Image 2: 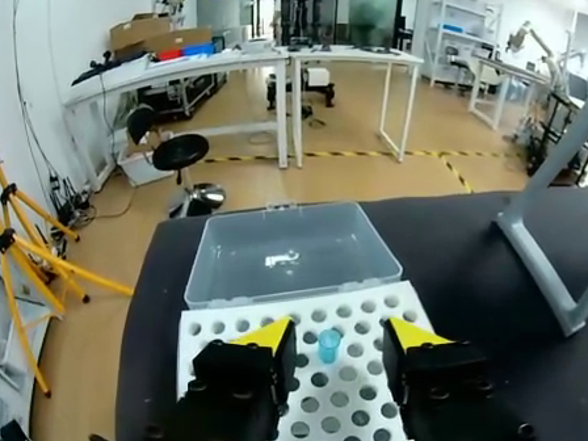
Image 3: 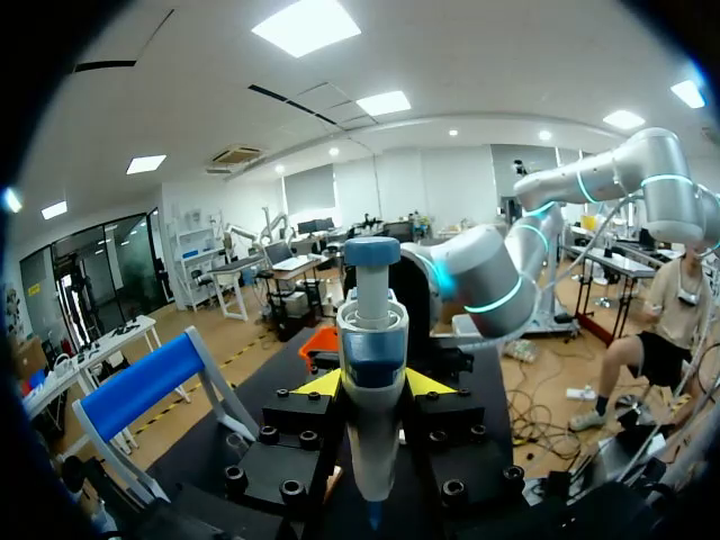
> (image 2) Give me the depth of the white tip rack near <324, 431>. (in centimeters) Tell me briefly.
9 centimetres.
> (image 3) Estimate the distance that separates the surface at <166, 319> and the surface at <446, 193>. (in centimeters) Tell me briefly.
Just about 621 centimetres.
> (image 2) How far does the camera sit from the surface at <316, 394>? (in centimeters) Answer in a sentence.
Its depth is about 10 centimetres.
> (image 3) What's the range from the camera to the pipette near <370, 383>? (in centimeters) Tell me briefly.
Somewhere near 10 centimetres.
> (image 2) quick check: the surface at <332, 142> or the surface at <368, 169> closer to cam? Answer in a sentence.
The surface at <368, 169> is closest.
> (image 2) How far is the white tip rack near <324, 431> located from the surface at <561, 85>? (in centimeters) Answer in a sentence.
That's roughly 305 centimetres.
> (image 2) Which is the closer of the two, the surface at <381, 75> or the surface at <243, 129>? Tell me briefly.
the surface at <243, 129>
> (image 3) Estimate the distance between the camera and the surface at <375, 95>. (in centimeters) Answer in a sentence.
The surface at <375, 95> sits about 221 centimetres away.
